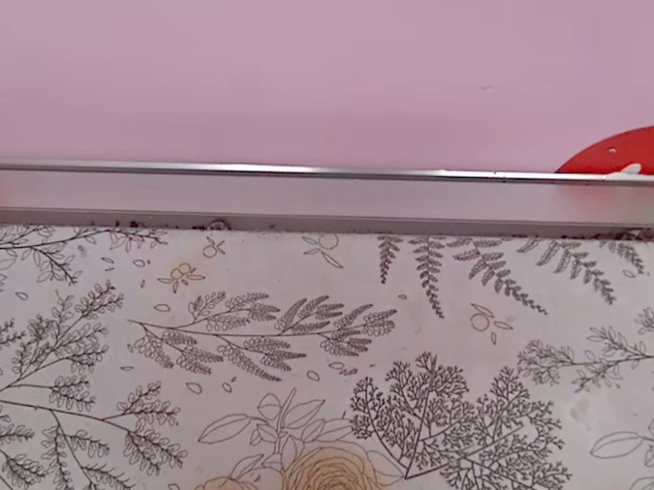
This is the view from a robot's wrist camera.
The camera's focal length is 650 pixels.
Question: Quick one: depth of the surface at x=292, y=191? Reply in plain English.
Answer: 0.308 m from the camera.

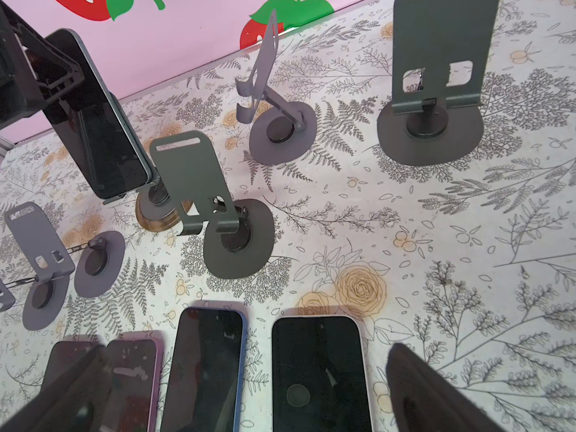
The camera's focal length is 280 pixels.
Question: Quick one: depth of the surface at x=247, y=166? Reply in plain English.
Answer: 0.330 m from the camera.

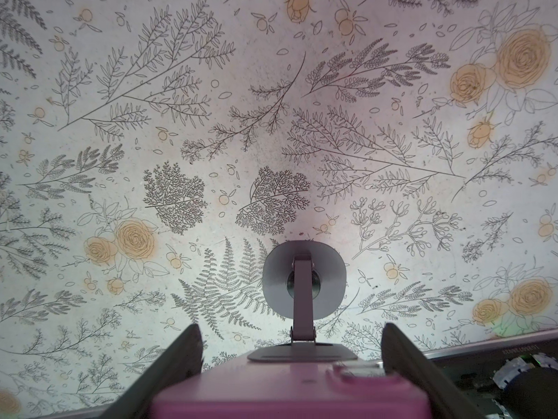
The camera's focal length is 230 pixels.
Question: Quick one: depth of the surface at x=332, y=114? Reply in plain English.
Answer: 0.190 m from the camera.

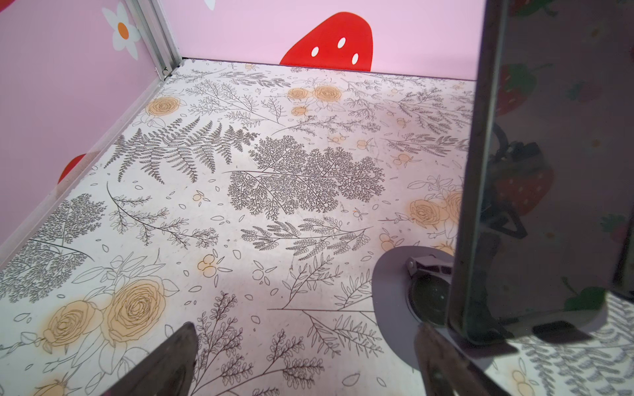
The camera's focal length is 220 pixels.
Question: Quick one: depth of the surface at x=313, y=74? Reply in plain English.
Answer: 0.338 m from the camera.

